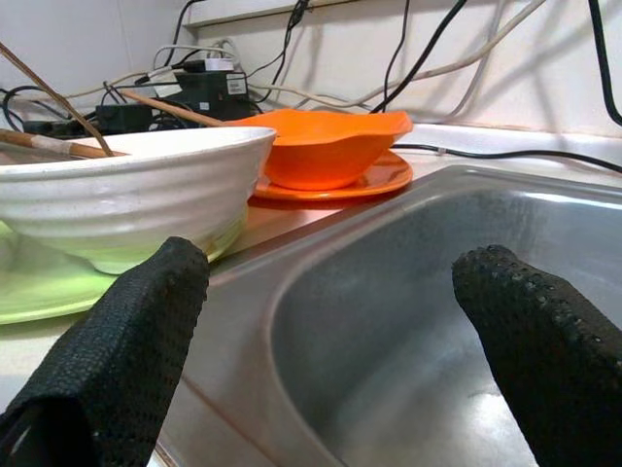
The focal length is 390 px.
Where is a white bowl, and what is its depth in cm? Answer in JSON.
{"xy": [107, 211], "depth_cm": 15.8}
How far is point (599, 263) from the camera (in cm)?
35.9
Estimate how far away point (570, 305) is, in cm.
6.8
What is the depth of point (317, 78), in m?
0.654
